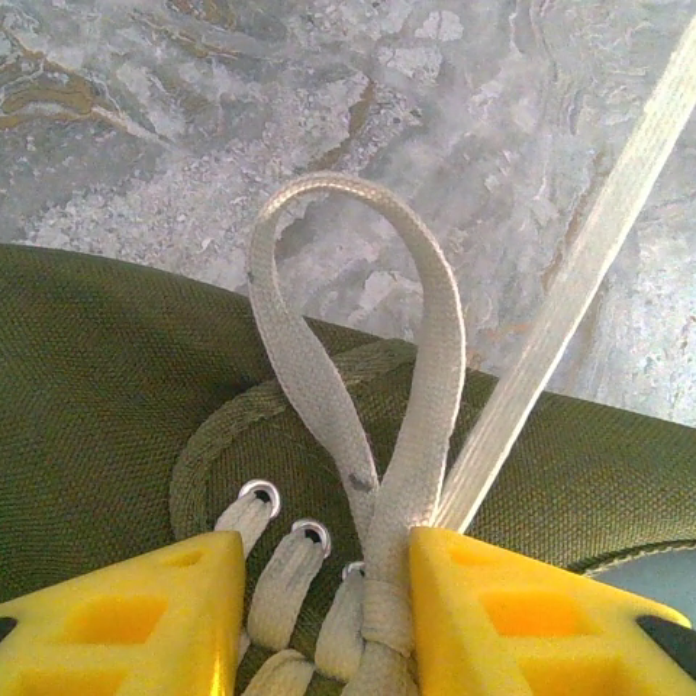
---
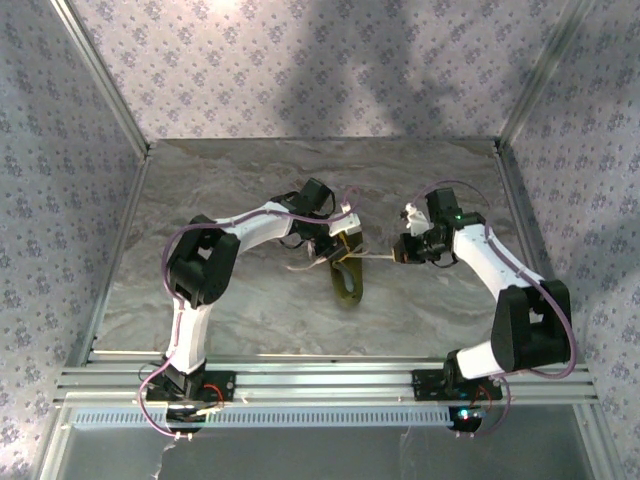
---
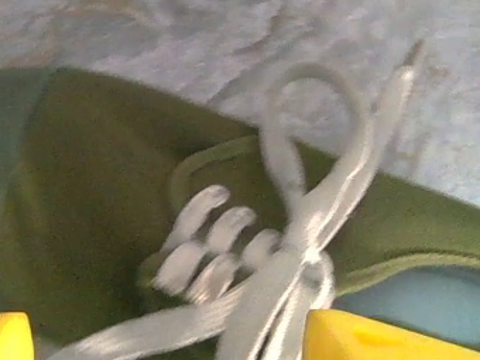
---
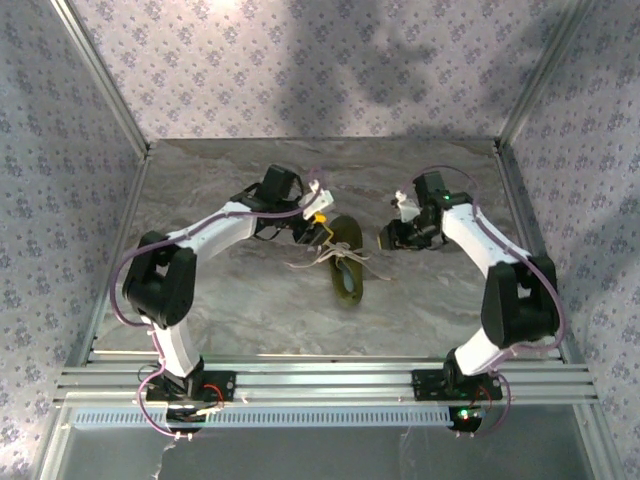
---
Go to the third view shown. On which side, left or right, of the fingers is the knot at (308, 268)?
right
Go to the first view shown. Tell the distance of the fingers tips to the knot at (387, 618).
approximately 14 millimetres
